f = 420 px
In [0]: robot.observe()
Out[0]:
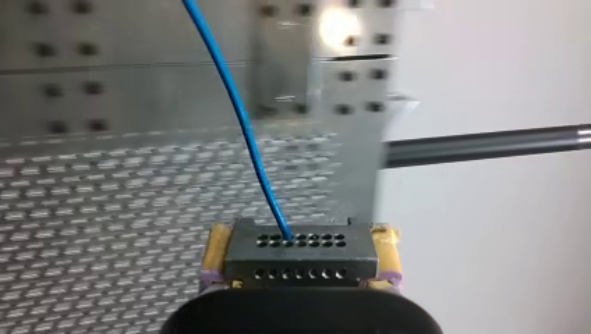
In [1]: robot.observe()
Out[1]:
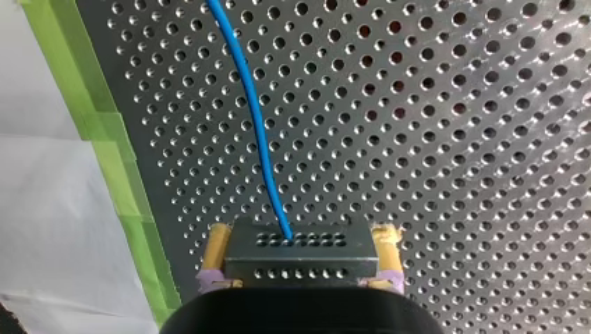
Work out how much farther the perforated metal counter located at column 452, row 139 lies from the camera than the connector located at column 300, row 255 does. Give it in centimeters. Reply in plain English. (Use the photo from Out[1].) It's 19.8 cm deeper.
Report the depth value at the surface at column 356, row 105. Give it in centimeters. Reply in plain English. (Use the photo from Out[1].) Looks like 31.3 cm.
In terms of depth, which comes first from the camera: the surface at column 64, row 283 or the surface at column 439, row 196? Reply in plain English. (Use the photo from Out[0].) The surface at column 64, row 283.
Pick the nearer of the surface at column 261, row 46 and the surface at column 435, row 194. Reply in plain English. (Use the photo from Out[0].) The surface at column 261, row 46 is closest.
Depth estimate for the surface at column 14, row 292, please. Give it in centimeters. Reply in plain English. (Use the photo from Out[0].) Approximately 38.9 cm.
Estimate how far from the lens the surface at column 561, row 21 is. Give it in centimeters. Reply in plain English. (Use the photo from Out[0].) Estimated at 44.4 cm.
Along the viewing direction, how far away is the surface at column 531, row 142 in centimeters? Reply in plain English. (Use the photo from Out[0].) 47.8 cm, roughly.
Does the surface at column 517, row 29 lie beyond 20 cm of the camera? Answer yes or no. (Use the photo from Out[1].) Yes.
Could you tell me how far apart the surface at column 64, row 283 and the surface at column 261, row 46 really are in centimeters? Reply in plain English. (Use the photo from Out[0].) approx 28.4 cm
